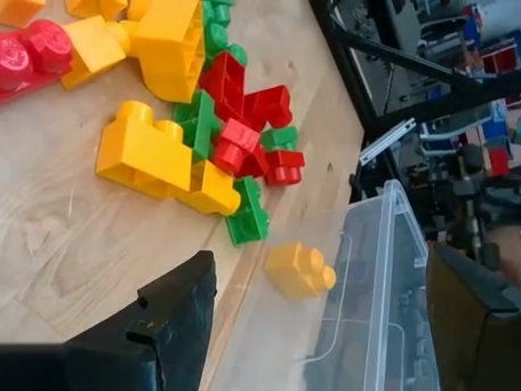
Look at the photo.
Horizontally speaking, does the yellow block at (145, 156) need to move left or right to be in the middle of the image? Right
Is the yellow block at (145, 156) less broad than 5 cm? No
